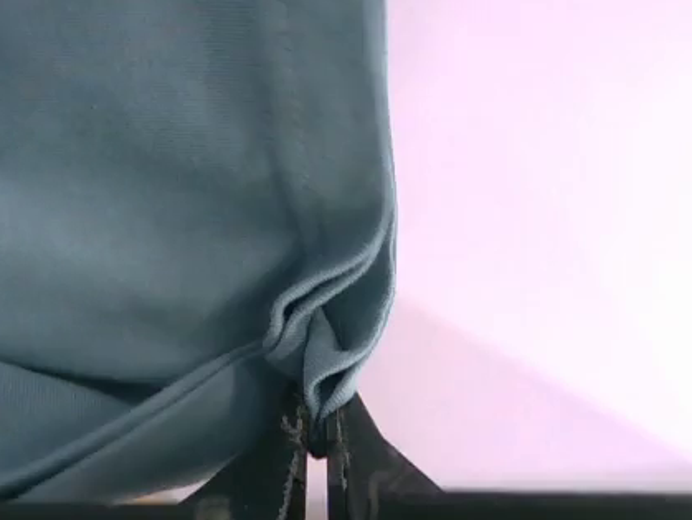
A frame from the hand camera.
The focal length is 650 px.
**The spot at pixel (241, 187) — depth in inches? Use a full sentence.**
Looking through the camera, the spot at pixel (241, 187) is about 6.4 inches away.

**The spot at pixel (172, 103) is it farther from camera than the spot at pixel (514, 213)? True or false?**
False

**So which is further, the spot at pixel (294, 439) or the spot at pixel (331, 55)? Use a full sentence.**
In this photo, of the spot at pixel (294, 439) and the spot at pixel (331, 55), the more distant one is the spot at pixel (331, 55).

**camera to the spot at pixel (461, 260) distance pls
Use inches. Use a full sentence.**
Measured from the camera, the spot at pixel (461, 260) is 28.5 inches away.

**what depth is the spot at pixel (4, 99) at
Use inches. Use a full sentence.**
The camera depth at the spot at pixel (4, 99) is 6.4 inches.

